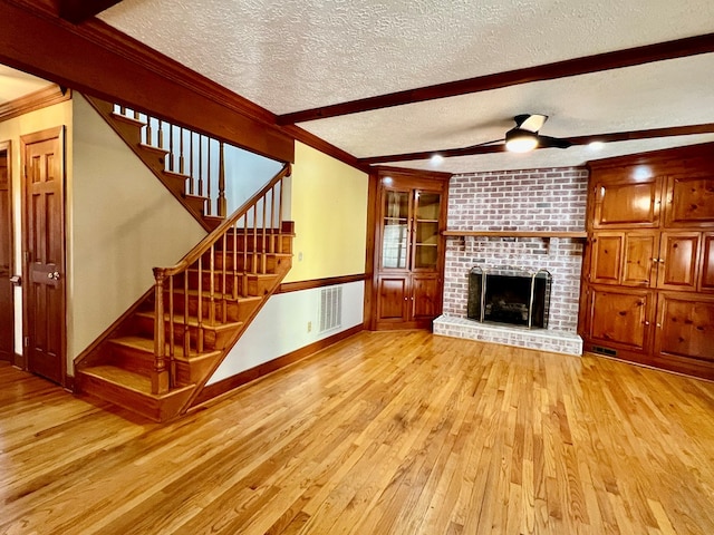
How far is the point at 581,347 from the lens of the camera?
4.32 m

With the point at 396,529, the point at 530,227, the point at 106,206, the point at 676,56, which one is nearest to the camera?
the point at 396,529

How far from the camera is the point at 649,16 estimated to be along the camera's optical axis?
166 centimetres

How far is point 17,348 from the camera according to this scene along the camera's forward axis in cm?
329

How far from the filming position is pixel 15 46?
158 centimetres

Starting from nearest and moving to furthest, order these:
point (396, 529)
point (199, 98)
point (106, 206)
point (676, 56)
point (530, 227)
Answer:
point (396, 529) < point (676, 56) < point (199, 98) < point (106, 206) < point (530, 227)

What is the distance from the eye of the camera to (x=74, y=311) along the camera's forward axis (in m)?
2.78

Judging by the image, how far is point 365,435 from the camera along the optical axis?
2.37 metres

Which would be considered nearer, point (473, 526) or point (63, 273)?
point (473, 526)

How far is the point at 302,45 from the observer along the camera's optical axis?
1958 millimetres

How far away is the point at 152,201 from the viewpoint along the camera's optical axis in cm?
327

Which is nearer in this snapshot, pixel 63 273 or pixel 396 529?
pixel 396 529

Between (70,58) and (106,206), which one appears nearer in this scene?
(70,58)

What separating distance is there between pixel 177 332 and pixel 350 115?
2.37 metres

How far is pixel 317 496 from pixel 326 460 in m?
0.30

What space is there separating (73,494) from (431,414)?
7.29 feet

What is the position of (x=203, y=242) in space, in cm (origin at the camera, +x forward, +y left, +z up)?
(264, 117, 19)

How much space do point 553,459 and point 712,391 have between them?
2.43 m

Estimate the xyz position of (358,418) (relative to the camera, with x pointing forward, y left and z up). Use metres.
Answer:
(2.58, -0.01, -1.13)

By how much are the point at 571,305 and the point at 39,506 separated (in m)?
5.38

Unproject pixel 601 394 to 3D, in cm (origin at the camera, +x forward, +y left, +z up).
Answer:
(315, -223, -115)

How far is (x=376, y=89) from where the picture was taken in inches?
99.2

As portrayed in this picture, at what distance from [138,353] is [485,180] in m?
4.82
